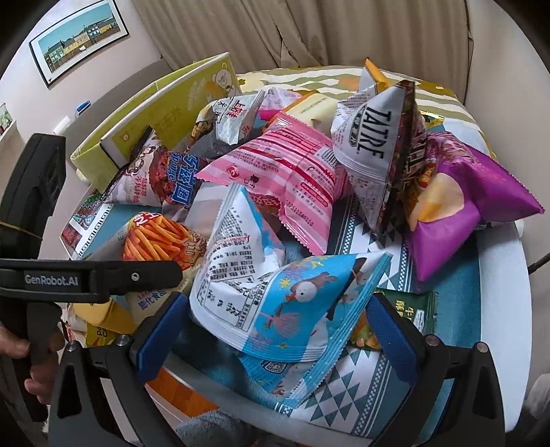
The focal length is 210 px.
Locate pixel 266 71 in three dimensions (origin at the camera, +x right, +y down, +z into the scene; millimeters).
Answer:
(-57, -939, 935)

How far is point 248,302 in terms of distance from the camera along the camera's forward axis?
88 millimetres

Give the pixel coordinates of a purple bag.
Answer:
[464,203]

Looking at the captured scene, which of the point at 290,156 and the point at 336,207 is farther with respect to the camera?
the point at 336,207

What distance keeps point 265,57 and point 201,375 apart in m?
1.556

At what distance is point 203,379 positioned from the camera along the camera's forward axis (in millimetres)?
123

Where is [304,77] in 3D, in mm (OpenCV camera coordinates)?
(137, -777, 822)

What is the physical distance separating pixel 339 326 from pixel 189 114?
327 millimetres

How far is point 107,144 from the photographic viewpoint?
0.549 ft

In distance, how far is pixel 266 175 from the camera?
13.7 centimetres

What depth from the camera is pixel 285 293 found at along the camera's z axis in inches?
3.40

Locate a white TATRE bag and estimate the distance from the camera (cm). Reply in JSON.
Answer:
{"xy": [374, 134], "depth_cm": 9.7}

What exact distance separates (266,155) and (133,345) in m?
0.134

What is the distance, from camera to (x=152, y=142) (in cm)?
18.4

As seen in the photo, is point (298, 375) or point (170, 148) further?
point (170, 148)

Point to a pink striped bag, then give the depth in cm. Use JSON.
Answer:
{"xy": [288, 169], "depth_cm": 13.3}

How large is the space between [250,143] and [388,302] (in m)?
0.139

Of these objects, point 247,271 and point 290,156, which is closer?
point 247,271

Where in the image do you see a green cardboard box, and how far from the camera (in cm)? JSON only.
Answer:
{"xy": [165, 103], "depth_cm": 21.5}

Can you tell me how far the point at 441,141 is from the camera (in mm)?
103

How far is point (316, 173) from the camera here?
13.4cm
